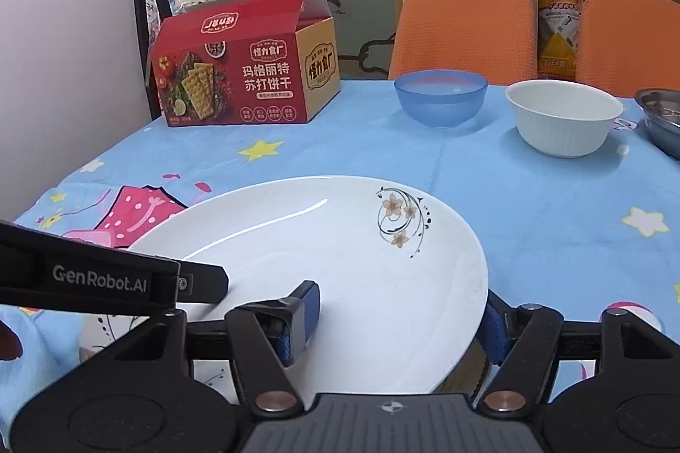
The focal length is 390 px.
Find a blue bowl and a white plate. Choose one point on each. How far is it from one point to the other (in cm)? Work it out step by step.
Blue bowl: pixel (439, 96), depth ≈ 35.6 cm
White plate: pixel (342, 248), depth ≈ 18.2 cm
Difference in the image plane ≈ 13.4 cm
Depth difference = 35.6 - 18.2 = 17.4 cm
Distance = √(difference in the image plane² + depth difference²) = √(13.4² + 17.4²) = 22.0 cm
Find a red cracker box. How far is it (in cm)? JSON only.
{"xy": [241, 76], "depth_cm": 41.5}
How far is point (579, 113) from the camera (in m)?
0.361
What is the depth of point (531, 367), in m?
0.066
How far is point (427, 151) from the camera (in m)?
0.354
